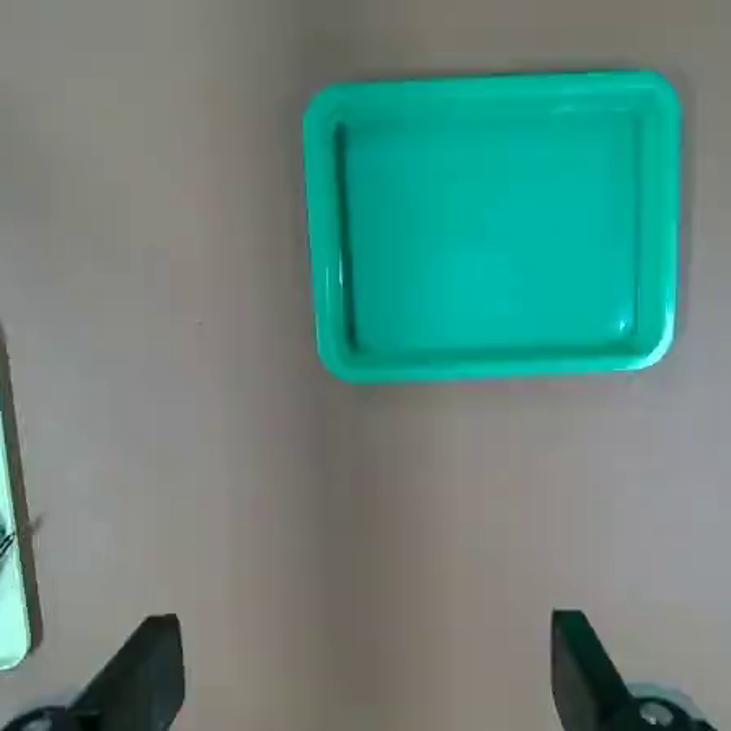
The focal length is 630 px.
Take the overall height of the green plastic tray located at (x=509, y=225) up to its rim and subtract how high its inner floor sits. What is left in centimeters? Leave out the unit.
2.7
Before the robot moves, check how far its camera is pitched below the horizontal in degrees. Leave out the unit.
81
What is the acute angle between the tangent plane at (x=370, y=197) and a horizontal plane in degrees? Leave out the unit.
0
